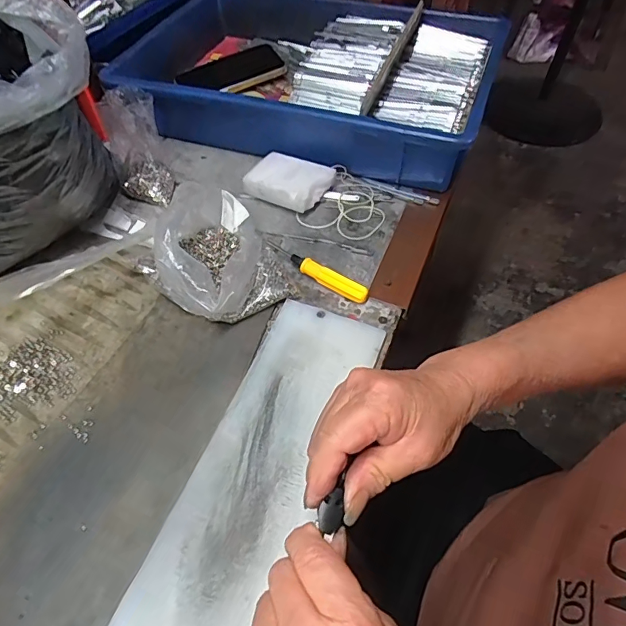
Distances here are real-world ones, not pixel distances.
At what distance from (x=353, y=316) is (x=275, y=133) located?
0.23m

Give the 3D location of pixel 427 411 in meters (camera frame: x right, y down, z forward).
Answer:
(0.061, 0.053, 0.247)

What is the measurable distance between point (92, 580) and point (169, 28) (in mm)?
729

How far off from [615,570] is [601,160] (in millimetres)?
1523

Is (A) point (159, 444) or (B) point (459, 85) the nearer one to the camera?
(A) point (159, 444)

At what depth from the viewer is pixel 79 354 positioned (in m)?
0.39

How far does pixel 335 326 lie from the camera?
393 millimetres

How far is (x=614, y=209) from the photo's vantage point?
1.34m

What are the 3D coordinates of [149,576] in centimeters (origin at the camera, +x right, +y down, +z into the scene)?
(-10.1, 16.3, 28.5)

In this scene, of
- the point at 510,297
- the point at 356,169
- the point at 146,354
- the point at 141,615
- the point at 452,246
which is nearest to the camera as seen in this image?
the point at 141,615

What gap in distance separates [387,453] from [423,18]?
1.889 ft

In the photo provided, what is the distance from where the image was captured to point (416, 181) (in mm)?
503

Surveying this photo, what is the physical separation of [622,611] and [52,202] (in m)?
0.45

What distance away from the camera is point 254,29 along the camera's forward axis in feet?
2.21

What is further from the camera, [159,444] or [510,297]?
[510,297]

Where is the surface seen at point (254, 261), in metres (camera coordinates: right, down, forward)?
(-0.054, -0.047, 0.423)

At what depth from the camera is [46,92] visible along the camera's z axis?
1.050ft

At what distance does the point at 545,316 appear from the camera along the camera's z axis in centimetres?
31.4

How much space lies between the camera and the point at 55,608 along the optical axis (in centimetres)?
28.3

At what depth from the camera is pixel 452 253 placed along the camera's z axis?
1.46 metres

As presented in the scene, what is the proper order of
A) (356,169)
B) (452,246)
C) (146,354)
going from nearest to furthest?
(146,354), (356,169), (452,246)

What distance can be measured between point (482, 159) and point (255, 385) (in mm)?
1257
